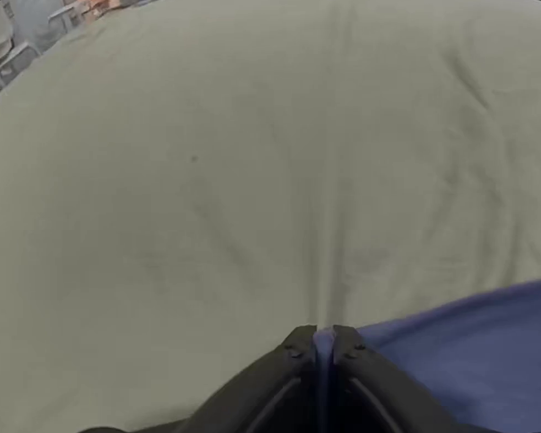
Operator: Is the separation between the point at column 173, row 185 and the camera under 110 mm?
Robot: nope
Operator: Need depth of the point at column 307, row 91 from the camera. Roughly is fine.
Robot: about 242 mm
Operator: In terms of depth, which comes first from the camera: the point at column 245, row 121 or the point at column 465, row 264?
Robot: the point at column 465, row 264
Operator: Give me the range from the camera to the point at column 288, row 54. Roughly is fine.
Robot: about 294 mm
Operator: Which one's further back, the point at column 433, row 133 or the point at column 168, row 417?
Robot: the point at column 433, row 133
